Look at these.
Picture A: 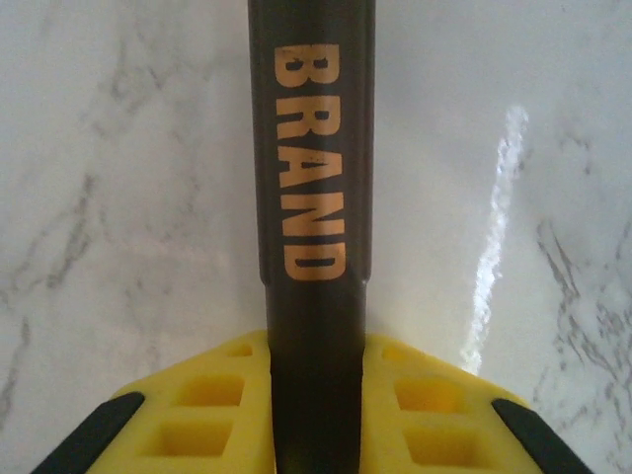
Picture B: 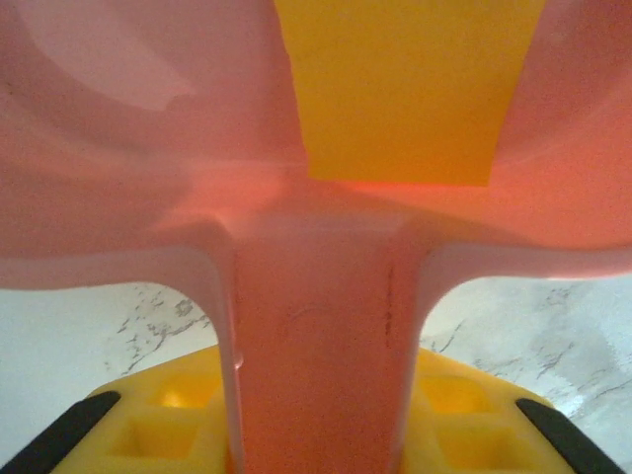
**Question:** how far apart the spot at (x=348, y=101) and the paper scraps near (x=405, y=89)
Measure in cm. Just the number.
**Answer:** 1.1

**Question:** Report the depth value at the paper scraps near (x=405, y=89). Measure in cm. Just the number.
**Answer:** 6.9

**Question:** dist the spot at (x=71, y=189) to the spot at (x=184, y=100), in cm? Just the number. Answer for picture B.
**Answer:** 2.5

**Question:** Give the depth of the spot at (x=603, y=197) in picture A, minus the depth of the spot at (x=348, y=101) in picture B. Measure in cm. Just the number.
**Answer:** 2.2

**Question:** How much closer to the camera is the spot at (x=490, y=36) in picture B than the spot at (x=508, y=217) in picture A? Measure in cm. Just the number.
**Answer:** 2.6

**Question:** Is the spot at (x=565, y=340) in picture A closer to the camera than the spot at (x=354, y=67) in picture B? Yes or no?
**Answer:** no

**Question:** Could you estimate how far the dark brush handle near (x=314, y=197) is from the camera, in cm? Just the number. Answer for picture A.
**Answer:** 6.6

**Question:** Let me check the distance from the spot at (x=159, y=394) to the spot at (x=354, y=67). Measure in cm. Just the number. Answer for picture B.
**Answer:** 6.7

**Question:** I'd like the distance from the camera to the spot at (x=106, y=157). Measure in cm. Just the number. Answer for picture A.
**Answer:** 9.1

